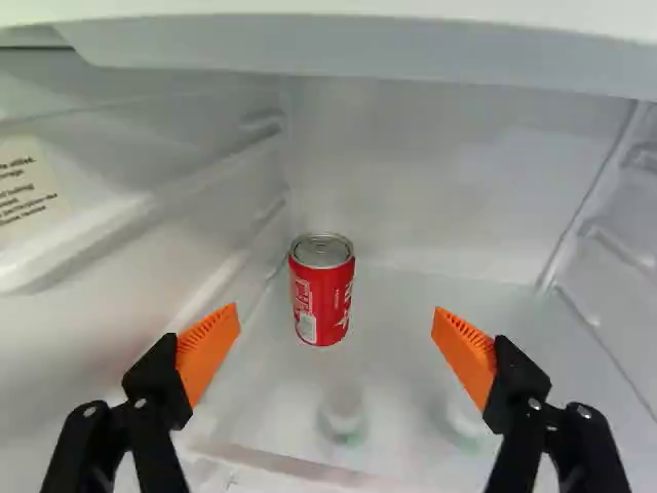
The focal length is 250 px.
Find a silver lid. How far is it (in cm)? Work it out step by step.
Pixel: (324, 251)
Edge pixels: (291, 251), (352, 251)
Apparent size = 352 - 291 = 61 px
Real size: about 5.2 cm
Depth = focal length * real size / apparent size = 250 * 5.2 / 61 = 21.3 cm
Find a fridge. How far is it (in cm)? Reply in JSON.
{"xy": [473, 141], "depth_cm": 26.9}
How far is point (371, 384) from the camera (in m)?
0.25
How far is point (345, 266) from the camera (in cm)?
19.9
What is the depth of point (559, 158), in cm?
26.2
